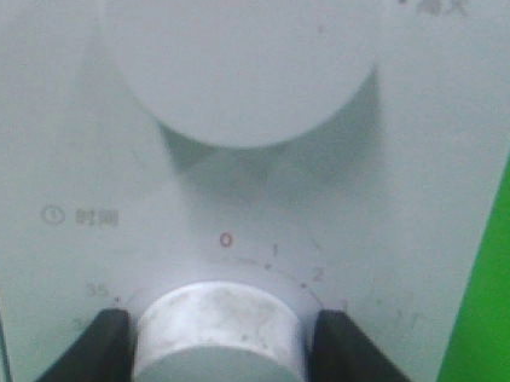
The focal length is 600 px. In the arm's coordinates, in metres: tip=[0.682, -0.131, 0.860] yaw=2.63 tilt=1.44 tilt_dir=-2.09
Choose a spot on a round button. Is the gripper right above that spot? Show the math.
Round button: pixel (242, 32)
Spot straight below the gripper: (221, 354)
Error right in the picture ≈ -0.002 m
Error up in the picture ≈ -0.014 m, ignoring height (the point only appears above the landing spot because of the viewpoint)
Picture right, in the arm's axes = (cos(yaw), sin(yaw)) = (cos(2.63), sin(2.63)) = (-0.872, 0.490)
Picture up, in the arm's axes = (-sin(yaw), cos(yaw)) = (-0.490, -0.872)
Move = error right * picture right + error up * picture up = -0.002 * (-0.872, 0.490) + (-0.014) * (-0.490, -0.872) = (0.009, 0.011) m
Goal = tip + move = (0.682, -0.131) + (0.009, 0.011) = (0.691, -0.120) m
Distance to move = sqrt(0.009^2 + 0.011^2) = 0.014 m
Lined up (within 0.02 m)? 0.014 < 0.02, so yes
